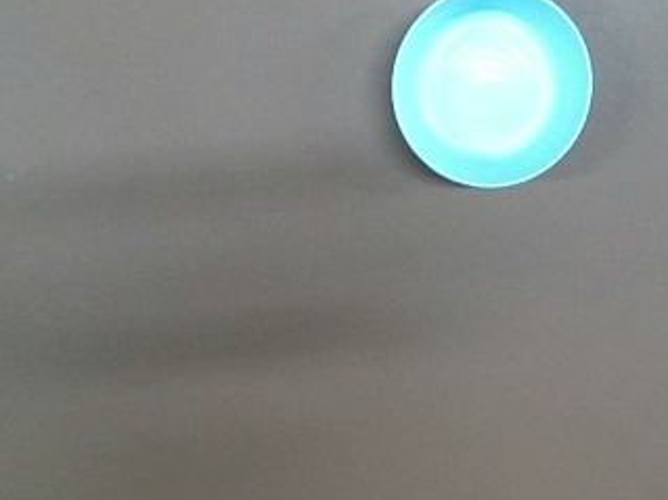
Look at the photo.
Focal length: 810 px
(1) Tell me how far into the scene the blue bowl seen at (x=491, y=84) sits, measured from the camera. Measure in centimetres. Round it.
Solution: Roughly 52 cm.
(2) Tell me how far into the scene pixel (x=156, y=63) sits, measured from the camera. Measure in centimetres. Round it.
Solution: Roughly 55 cm.
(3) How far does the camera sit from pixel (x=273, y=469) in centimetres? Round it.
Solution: Roughly 60 cm.
